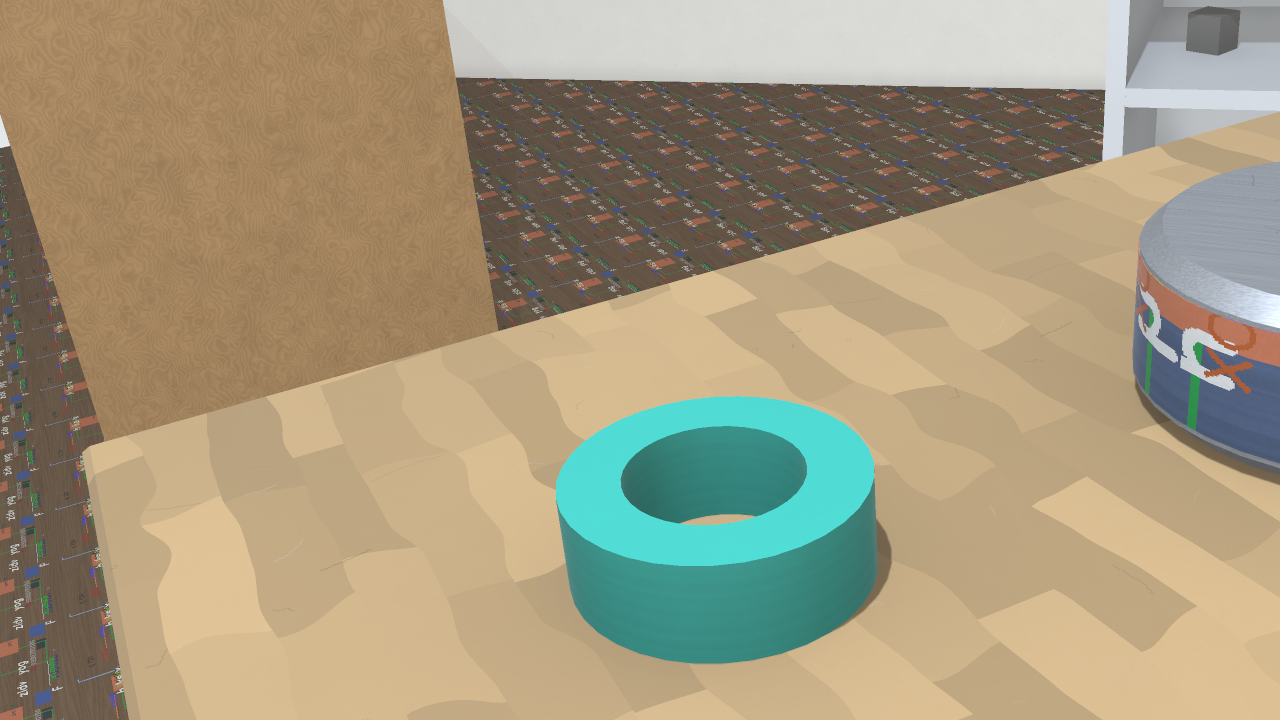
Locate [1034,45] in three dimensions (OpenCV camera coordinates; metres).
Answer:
(0.983, -0.784, 3.486)

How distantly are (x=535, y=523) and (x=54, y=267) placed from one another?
154.7 centimetres

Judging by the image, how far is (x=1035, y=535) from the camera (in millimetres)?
246

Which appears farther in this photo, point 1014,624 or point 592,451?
point 592,451

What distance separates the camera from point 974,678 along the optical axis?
0.214m

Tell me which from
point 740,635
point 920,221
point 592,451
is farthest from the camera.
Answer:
point 920,221

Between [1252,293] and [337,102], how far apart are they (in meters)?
1.578

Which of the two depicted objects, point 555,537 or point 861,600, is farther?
point 555,537

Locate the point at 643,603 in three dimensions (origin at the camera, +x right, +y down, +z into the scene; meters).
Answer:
(0.001, 0.039, 0.222)

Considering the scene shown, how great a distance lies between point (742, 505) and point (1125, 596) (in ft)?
0.227

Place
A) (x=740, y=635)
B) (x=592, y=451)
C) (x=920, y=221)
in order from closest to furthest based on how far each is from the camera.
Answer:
1. (x=740, y=635)
2. (x=592, y=451)
3. (x=920, y=221)

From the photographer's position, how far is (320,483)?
0.946 ft

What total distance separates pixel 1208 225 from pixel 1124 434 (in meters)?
0.043

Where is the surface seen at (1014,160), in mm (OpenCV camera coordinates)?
(826, -440, 3086)

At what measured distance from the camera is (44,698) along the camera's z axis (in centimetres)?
174.4

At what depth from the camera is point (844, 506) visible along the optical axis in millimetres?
226

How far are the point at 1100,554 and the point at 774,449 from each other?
0.058m

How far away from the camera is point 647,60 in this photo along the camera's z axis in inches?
155.53

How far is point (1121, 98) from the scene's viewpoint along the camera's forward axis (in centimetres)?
124.5

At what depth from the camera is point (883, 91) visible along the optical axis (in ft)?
11.971

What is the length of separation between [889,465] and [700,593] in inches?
2.68

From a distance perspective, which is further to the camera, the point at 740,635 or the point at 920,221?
the point at 920,221

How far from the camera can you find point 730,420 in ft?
0.836
